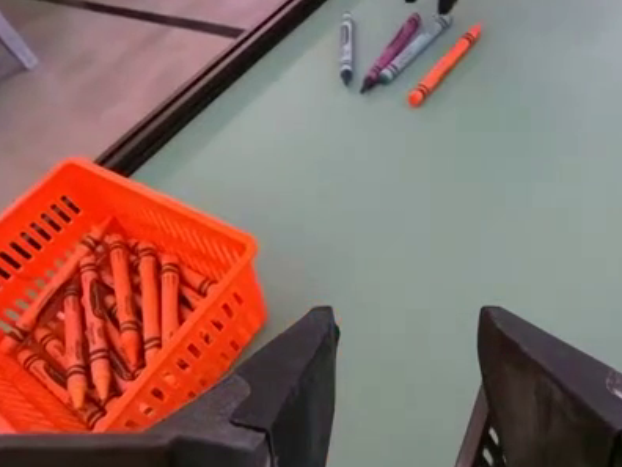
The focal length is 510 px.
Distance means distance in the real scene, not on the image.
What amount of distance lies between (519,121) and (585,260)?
9.9 cm

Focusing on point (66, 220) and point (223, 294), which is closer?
point (223, 294)

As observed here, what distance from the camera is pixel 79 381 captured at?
9.58 inches

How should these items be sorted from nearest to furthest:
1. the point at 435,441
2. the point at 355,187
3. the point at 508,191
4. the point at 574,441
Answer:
the point at 574,441 → the point at 435,441 → the point at 508,191 → the point at 355,187

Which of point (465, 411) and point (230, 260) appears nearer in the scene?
point (465, 411)

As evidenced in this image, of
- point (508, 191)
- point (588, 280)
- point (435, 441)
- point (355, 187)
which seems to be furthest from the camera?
point (355, 187)

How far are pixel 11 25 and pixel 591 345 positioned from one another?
3247 mm

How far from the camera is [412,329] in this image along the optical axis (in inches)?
8.44

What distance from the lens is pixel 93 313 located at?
267 millimetres

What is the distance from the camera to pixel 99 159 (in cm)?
35.3

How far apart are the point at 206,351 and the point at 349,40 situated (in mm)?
251

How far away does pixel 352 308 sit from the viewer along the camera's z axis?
230mm

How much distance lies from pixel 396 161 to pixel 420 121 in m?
0.034

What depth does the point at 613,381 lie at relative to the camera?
0.067 m

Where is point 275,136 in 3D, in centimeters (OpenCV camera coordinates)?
(-2.2, -6.3, 33.3)

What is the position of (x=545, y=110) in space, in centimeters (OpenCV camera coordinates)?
(13.3, -7.0, 27.8)

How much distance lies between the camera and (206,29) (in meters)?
2.111

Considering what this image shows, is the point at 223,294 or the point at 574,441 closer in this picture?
the point at 574,441

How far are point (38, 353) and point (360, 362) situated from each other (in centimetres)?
17.1

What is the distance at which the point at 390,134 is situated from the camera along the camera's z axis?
30.1 centimetres

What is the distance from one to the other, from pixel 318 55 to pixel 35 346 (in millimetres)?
262

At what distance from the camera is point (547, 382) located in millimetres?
70

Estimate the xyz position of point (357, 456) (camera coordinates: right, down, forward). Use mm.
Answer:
(17, 83, 186)
